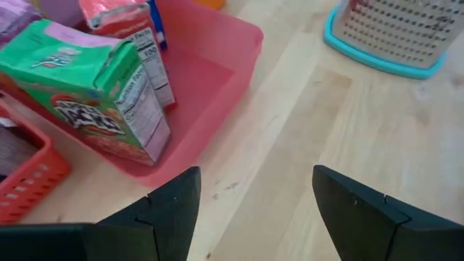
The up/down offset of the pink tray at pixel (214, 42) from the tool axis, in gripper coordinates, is 0.061 m up.
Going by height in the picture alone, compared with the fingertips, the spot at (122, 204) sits lower.
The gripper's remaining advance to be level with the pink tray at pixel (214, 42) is 0.197 m.
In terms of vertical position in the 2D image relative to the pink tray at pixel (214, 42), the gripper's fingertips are further down.
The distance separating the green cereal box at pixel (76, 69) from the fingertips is 0.116 m.
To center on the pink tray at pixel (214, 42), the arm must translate left.
